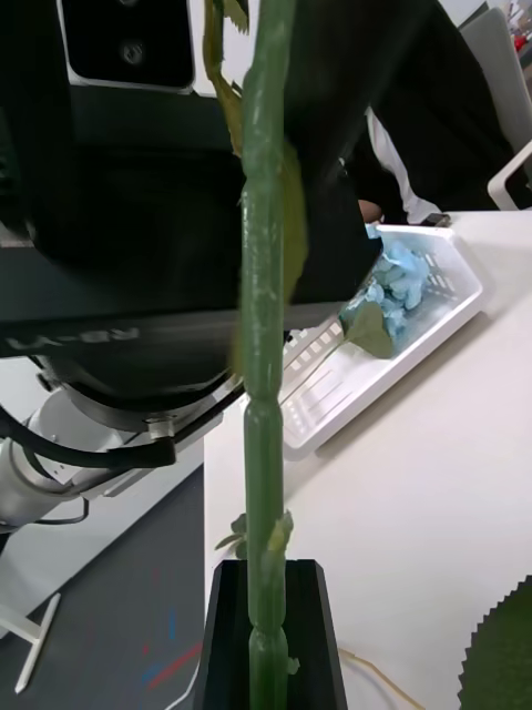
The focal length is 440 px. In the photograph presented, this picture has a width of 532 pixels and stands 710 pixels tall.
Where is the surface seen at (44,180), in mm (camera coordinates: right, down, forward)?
(-41, -33, 81)

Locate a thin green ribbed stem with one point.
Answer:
[267,366]

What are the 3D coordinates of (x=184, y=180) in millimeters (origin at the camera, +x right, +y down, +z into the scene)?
(-19, -45, 112)

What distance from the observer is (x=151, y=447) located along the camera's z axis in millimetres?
174

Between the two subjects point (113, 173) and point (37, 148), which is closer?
point (37, 148)

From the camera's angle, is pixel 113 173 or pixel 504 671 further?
pixel 504 671

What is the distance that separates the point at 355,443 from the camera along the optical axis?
1.892ft

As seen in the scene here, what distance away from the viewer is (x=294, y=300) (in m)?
0.11

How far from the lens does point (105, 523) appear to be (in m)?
2.76

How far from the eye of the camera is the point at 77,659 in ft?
7.13

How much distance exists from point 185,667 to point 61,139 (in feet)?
6.47

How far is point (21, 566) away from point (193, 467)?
4.082 ft

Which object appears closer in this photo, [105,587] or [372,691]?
[372,691]

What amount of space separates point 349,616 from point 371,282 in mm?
463

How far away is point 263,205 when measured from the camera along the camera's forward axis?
0.07 metres

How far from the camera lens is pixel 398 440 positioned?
20.54 inches

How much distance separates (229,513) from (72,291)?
626 millimetres

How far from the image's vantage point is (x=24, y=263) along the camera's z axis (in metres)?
0.09
